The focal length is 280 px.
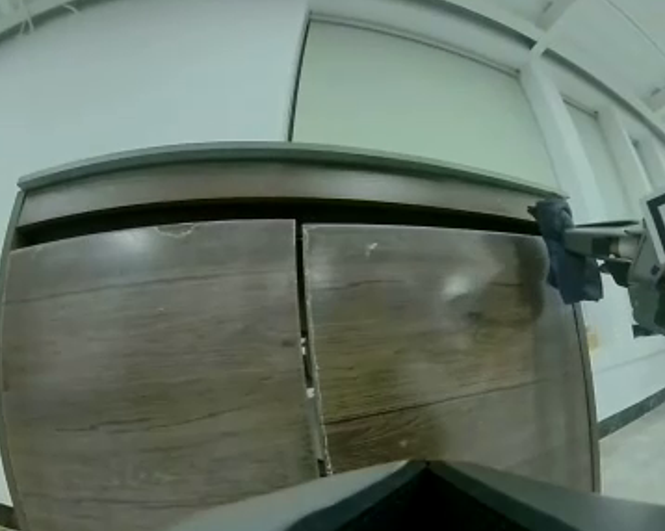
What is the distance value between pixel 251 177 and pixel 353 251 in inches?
5.36

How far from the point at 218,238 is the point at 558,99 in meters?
2.33

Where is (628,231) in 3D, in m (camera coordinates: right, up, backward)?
(0.282, 0.053, -0.181)

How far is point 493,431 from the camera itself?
9.25 inches

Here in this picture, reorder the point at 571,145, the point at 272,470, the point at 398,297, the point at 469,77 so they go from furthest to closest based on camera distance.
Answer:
the point at 469,77 → the point at 571,145 → the point at 398,297 → the point at 272,470

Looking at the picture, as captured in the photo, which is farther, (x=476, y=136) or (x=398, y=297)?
(x=476, y=136)

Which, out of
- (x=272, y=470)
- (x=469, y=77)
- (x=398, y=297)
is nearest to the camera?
(x=272, y=470)

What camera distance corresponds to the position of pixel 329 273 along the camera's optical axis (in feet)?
0.94

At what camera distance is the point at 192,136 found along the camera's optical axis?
973 mm

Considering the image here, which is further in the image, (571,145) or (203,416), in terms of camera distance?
(571,145)

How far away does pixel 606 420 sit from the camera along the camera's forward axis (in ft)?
2.27

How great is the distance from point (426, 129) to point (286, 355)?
1.38 meters

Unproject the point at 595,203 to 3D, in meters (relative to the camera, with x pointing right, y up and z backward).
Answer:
(1.438, 0.449, -1.161)

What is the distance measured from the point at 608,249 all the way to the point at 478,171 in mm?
195

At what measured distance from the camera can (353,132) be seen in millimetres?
1231

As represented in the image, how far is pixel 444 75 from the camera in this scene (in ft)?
4.92

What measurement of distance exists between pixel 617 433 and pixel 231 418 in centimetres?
151.0

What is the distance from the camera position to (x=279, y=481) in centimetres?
21.4

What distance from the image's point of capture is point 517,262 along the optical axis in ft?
1.03

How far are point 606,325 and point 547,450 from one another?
1.31 m

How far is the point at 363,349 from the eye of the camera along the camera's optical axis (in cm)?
26.1

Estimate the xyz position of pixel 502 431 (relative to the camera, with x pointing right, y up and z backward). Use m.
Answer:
(0.183, -0.184, -0.235)

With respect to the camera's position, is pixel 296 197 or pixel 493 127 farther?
pixel 493 127
